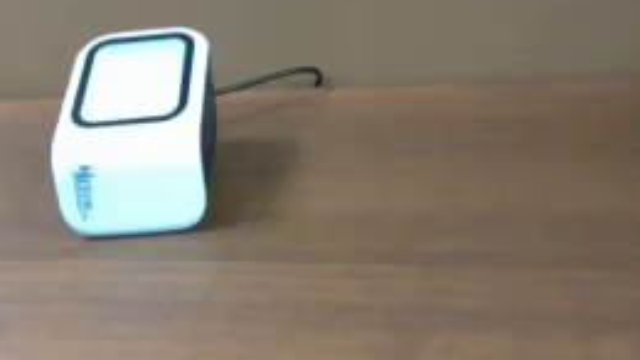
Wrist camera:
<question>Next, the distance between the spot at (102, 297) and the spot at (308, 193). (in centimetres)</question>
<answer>14.1 centimetres.</answer>
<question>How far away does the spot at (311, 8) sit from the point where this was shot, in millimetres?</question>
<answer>607 millimetres.</answer>
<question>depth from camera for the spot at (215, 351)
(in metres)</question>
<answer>0.388 metres.</answer>
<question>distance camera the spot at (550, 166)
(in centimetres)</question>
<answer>49.7 centimetres.</answer>
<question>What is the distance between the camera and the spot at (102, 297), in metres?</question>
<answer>0.432 metres.</answer>
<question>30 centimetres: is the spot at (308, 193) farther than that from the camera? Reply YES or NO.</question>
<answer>YES.</answer>
